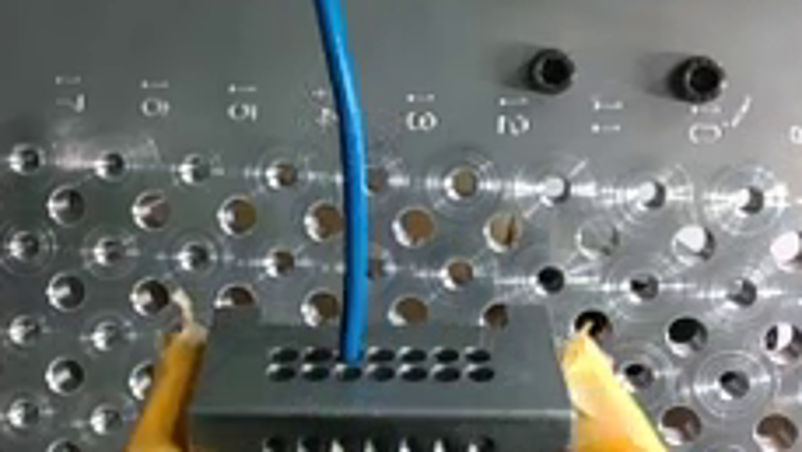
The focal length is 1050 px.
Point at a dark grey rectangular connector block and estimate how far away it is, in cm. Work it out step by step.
Location: (450, 411)
Edges: (194, 394), (565, 394)
Apparent size = 565 - 194 = 371 px
Physical size: about 4.0 cm
Depth = focal length * physical size / apparent size = 1050 * 4.0 / 371 = 11.3 cm
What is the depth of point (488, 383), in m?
0.114
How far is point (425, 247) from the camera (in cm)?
23.4
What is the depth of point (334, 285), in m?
0.237
